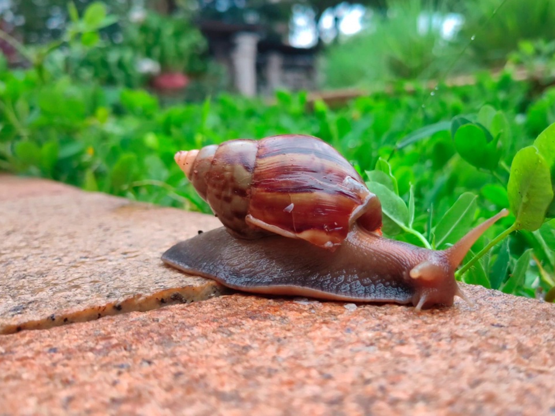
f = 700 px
Q1. Quick check: width of the spiral shell at column 282, row 188?
A1. 1.4 in

Q2. i need the depth for the spiral shell at column 282, row 188
A2. 9.7 in

Q3. Quick question, how long is the spiral shell at column 282, row 188?
A3. 2.9 in

